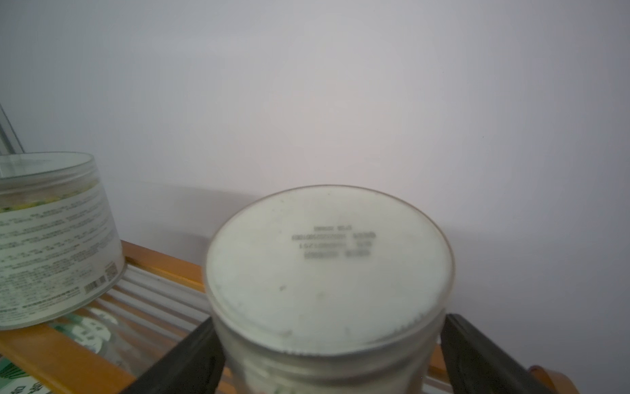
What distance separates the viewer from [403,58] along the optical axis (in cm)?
24.7

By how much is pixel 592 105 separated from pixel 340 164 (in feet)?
0.855

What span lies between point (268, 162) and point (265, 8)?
174 millimetres

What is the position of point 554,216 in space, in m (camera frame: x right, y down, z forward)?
(0.282, 0.021, 0.255)

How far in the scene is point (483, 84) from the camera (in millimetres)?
234

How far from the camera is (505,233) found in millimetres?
278

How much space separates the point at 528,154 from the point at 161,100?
492 millimetres

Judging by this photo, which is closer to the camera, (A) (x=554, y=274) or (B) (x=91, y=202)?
(B) (x=91, y=202)

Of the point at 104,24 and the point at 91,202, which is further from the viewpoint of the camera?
the point at 104,24

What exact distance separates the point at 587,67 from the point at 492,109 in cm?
8.1

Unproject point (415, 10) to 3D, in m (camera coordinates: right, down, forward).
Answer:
(0.104, -0.178, 0.229)

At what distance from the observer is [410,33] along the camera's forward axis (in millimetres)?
237

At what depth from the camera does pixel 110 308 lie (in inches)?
6.78

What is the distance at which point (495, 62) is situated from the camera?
8.85 inches

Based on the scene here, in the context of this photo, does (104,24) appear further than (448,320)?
Yes

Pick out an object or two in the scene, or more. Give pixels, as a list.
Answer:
- top-tier white-lidded jar (327, 271)

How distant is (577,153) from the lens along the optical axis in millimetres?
228

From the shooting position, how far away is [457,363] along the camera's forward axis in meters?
0.081
